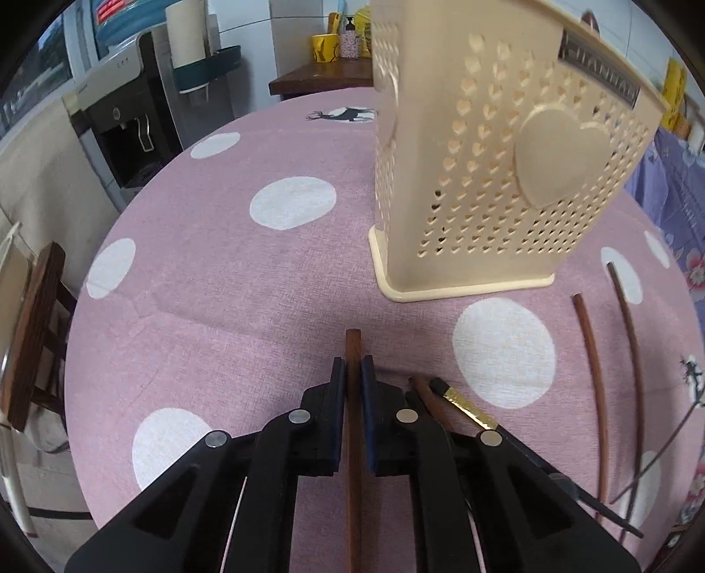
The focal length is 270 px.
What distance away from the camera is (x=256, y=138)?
0.275 metres

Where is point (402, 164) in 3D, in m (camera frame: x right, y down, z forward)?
(0.017, -0.045, 0.084)

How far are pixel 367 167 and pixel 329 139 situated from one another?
0.075 metres

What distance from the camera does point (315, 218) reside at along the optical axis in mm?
189

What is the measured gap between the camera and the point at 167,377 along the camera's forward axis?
0.126 meters

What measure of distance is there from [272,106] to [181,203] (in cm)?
25.5

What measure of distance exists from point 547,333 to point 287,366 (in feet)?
0.516

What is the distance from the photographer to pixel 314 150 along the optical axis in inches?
9.69

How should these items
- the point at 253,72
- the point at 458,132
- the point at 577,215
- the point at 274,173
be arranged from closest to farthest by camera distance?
the point at 458,132 → the point at 577,215 → the point at 274,173 → the point at 253,72

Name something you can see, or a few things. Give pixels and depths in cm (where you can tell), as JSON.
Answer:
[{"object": "desk", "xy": [228, 281], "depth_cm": 16.1}, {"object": "brown wooden chopstick", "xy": [353, 423], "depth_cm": 11.4}, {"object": "gold band", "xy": [470, 407]}, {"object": "cream utensil basket", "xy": [485, 168], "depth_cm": 7.8}]

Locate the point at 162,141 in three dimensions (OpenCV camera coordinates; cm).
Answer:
(-43.8, -35.3, 42.8)

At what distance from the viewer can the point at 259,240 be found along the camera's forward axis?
0.179 m

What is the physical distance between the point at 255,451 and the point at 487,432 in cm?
6.7

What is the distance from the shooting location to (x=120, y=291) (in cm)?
15.9

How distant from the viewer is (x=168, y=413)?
4.51 inches

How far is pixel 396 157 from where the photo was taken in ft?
0.275

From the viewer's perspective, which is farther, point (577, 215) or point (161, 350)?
point (161, 350)

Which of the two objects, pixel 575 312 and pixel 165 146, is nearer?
pixel 575 312
